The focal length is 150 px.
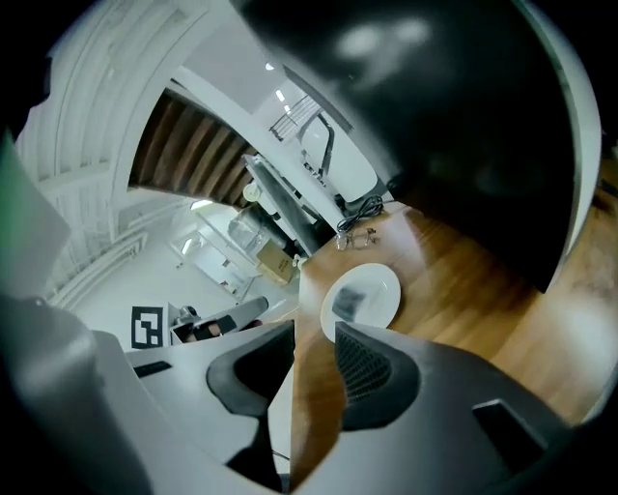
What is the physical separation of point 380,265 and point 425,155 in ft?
0.620

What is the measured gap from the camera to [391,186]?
12.25 inches

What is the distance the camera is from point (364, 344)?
0.067 metres

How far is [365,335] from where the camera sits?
0.247 feet

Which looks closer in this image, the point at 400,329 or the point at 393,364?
the point at 393,364

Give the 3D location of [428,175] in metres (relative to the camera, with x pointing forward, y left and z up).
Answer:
(0.163, -0.169, 0.109)

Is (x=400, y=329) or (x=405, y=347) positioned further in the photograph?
(x=400, y=329)

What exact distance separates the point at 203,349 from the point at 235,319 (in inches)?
5.55

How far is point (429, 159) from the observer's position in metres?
0.137

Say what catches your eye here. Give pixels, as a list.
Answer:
- plate (362, 295)
- fridge (463, 127)

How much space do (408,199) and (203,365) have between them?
38.4 cm

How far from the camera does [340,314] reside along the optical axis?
9.94 inches

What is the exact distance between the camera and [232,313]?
177mm

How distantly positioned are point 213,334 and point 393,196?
1.529 ft

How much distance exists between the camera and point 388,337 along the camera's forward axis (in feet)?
0.226

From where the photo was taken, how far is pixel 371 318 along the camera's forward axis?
205mm

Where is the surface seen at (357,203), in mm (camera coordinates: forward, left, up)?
(1298, -444, 450)
